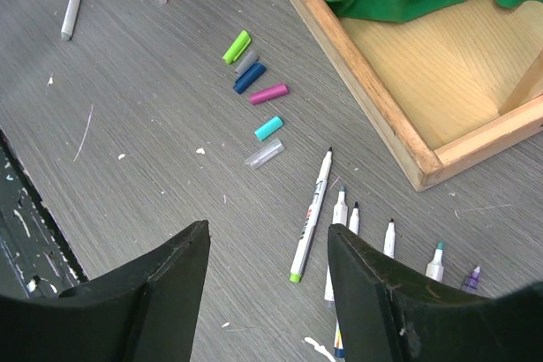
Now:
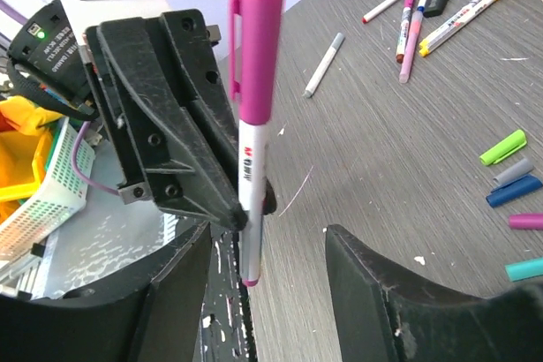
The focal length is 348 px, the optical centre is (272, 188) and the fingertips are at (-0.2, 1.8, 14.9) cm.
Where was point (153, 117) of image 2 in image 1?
out of view
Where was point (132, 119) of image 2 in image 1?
out of view
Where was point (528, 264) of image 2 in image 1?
[267, 124]
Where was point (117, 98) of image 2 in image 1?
out of view
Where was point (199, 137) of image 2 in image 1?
out of view
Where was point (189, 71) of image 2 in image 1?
out of view
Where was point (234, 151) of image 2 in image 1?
out of view
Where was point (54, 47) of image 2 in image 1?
out of view
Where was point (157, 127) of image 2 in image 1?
out of view
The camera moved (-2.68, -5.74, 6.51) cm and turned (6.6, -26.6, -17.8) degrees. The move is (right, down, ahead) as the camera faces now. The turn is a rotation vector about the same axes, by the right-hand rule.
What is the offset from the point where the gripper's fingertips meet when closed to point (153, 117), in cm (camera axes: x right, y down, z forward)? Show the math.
In image 1: out of view, so can't triangulate
Depth ≈ 15.9 cm
Right of the camera = (x - centre x) * depth / focal length = (153 - 272) * 15.9 / 348 = -5.4 cm
Down from the camera = (y - centre y) * depth / focal length = (117 - 188) * 15.9 / 348 = -3.2 cm
From the fingertips = (right, down, depth) - fingertips = (-5.4, -3.2, 15.9) - (-0.2, 1.8, 14.9) = (-5.2, -5.0, 1.0) cm
Would the fingertips close on that exact spot? no
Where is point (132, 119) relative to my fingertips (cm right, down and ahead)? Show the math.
In image 1: out of view, so can't triangulate
Depth ≈ 17.9 cm
Right of the camera = (x - centre x) * depth / focal length = (132 - 272) * 17.9 / 348 = -7.2 cm
Down from the camera = (y - centre y) * depth / focal length = (119 - 188) * 17.9 / 348 = -3.5 cm
From the fingertips = (right, down, depth) - fingertips = (-7.2, -3.5, 17.9) - (-0.2, 1.8, 14.9) = (-7.0, -5.3, 3.0) cm
Would the fingertips close on that exact spot? no
